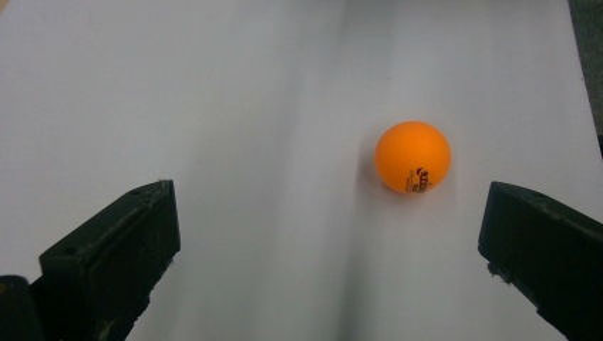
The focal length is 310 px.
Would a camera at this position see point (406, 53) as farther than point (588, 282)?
Yes

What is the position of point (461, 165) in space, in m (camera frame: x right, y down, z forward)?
(0.097, -0.003, 0.184)

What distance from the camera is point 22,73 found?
0.276 m

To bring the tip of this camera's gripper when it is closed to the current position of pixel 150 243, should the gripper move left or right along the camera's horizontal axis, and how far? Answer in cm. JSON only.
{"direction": "left", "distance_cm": 4.3}

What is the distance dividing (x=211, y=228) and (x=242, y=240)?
0.074 ft

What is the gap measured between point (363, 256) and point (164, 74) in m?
0.208

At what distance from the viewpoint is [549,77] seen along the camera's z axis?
0.649 feet

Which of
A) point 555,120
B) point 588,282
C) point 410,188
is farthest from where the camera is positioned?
point 555,120

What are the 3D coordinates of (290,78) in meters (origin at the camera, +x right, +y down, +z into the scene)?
(-0.007, -0.068, 0.228)

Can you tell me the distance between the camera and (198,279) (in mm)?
181

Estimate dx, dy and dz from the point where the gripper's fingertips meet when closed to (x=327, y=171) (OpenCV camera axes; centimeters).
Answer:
(0.7, -0.6, 8.3)

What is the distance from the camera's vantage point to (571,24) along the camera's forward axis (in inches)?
8.30

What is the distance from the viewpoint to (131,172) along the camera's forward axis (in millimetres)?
217

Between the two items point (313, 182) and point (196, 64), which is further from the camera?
point (196, 64)

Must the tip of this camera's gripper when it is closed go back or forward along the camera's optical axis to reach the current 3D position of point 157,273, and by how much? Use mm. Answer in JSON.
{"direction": "back", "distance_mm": 46}

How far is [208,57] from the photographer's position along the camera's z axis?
249 millimetres

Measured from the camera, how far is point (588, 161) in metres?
0.174

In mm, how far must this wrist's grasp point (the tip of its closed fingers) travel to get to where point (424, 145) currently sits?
70

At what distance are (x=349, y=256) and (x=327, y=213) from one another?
1.08 inches

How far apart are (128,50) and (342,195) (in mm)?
227

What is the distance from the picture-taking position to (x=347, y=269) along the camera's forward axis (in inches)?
6.73

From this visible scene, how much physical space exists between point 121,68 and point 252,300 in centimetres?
22.0

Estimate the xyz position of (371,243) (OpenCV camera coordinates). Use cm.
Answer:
(4.1, 4.2, 17.4)

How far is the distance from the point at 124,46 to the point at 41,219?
157 millimetres

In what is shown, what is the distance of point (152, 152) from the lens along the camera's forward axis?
0.724ft

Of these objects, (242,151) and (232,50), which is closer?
(242,151)

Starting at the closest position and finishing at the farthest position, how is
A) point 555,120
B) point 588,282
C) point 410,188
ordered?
1. point 588,282
2. point 410,188
3. point 555,120
